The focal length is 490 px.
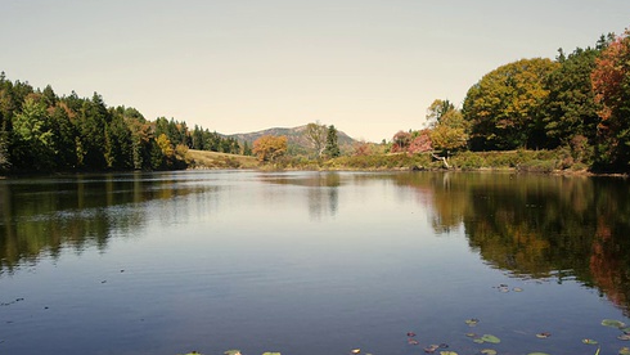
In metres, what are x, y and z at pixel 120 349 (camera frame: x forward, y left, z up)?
(8.32, 3.27, -2.89)

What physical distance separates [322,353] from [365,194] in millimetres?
33424

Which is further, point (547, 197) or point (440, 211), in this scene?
point (547, 197)

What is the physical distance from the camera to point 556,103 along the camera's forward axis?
7144 cm

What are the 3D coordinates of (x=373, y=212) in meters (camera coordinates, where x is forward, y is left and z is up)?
(28.26, -3.36, -2.03)

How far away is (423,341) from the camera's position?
8375 millimetres

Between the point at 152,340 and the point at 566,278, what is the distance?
10.2 metres

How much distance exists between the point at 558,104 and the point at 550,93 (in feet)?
18.8

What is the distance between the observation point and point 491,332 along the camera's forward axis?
29.0 ft

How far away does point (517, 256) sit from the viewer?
15.6 m

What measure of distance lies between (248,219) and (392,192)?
64.8 ft

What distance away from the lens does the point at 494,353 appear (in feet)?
25.6

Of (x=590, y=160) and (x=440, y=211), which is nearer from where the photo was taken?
(x=440, y=211)

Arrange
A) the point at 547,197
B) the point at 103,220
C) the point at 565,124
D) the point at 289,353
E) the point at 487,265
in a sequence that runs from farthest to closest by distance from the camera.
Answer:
the point at 565,124
the point at 547,197
the point at 103,220
the point at 487,265
the point at 289,353

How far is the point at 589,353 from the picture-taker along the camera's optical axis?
7.78 metres

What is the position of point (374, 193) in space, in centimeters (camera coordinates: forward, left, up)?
(4218, -513, -138)

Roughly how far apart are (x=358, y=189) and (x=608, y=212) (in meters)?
25.1

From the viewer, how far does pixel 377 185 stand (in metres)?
53.0

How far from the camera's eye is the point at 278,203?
3465 centimetres

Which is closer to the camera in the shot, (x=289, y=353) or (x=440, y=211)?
(x=289, y=353)

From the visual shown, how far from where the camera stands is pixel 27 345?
8579mm

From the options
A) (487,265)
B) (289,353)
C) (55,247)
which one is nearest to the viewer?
(289,353)

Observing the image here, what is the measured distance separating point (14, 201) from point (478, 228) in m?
32.2
